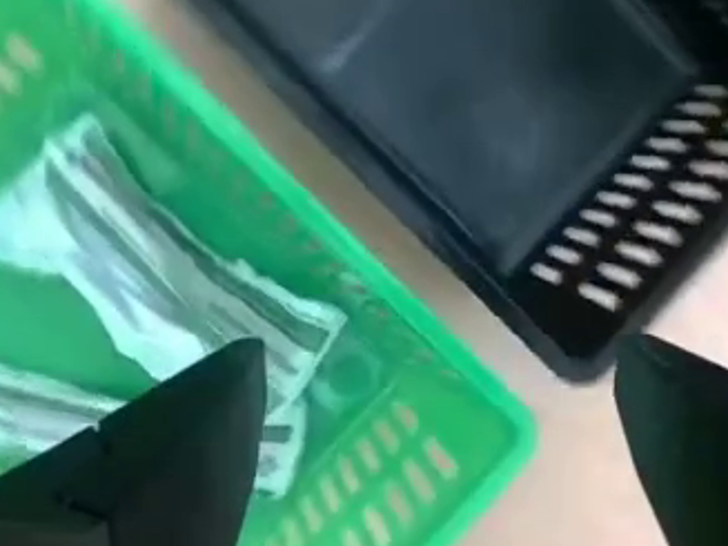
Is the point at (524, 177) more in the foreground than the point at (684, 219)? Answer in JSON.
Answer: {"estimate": false}
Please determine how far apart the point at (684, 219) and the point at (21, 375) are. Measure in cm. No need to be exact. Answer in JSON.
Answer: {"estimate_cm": 17}
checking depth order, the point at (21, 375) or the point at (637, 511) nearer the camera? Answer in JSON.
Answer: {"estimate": "point at (21, 375)"}
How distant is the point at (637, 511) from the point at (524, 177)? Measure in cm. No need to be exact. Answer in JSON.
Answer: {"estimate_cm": 11}
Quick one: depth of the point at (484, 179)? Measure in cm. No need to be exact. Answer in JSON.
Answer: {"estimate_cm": 20}
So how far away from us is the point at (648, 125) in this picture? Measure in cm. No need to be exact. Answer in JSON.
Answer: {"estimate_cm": 21}
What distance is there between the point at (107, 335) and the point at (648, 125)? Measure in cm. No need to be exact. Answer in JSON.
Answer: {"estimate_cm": 16}
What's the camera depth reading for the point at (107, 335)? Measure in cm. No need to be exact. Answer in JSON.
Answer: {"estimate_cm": 19}
